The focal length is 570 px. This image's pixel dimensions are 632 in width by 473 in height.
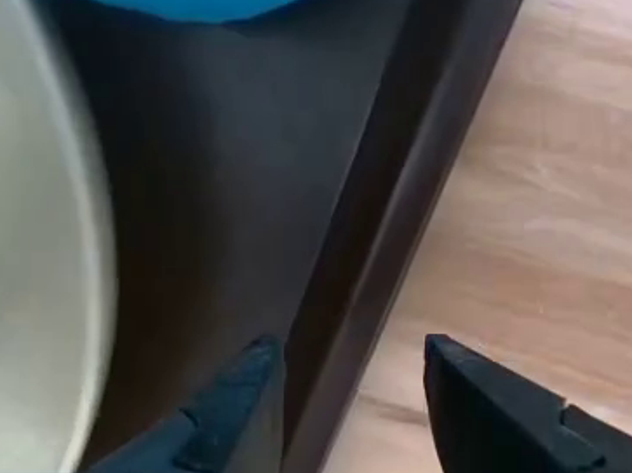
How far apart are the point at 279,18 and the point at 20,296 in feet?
0.34

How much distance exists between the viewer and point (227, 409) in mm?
73

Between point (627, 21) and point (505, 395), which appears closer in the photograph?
point (505, 395)

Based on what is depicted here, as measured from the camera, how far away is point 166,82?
0.490ft

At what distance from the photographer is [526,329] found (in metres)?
0.14

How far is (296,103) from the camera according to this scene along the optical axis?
142 mm

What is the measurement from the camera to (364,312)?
0.15m

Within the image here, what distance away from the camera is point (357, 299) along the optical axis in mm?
145

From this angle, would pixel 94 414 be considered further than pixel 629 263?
Yes

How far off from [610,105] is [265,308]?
9.7 cm

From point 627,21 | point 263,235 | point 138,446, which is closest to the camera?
point 138,446

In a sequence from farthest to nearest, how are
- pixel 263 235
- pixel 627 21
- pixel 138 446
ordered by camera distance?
pixel 263 235 > pixel 627 21 > pixel 138 446

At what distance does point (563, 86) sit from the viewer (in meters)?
0.13

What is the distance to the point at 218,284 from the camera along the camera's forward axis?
155mm

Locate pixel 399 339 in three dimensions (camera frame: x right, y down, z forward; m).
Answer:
(0.022, 0.028, 0.150)

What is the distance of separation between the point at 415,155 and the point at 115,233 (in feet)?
0.28

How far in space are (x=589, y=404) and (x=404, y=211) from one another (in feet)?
0.22

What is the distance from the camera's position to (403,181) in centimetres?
13.8

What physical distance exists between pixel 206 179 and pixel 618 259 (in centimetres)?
10.4

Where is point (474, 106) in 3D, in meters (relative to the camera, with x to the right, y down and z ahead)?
(0.037, -0.030, 0.134)

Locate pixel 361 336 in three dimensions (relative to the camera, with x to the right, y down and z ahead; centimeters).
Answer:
(1.2, 2.7, 14.9)

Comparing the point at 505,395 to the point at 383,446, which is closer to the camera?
the point at 505,395

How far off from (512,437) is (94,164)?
0.416 ft
